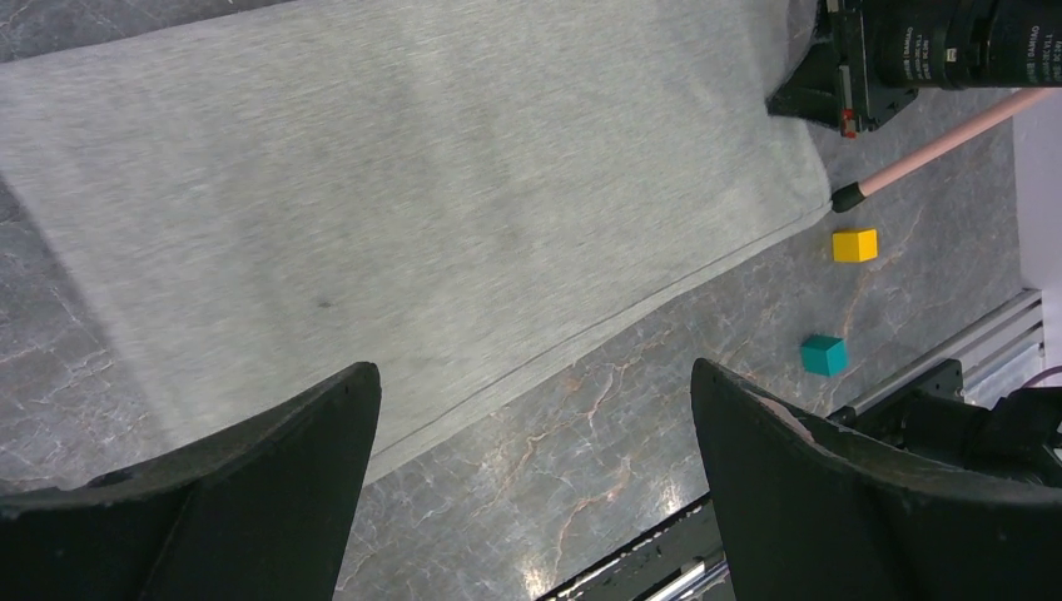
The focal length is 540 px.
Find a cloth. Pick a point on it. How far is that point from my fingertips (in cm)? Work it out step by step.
Where the fingertips would meet: at (532, 370), depth ≈ 14.9 cm
Cloth: at (415, 187), depth ≈ 30.7 cm
Forward = object depth − fingertip depth = 30.7 − 14.9 = 15.8 cm
Right of the fingertips ≈ -6.9 cm
Down from the fingertips ≈ -8.4 cm
Straight-line distance = √(forward² + right² + down²) = √(15.8² + (-6.9)² + (-8.4)²) = 19.2 cm
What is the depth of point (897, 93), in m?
0.338
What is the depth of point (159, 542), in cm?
6.2
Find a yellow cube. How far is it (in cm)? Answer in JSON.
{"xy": [853, 241], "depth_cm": 46.5}
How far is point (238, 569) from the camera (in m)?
0.078
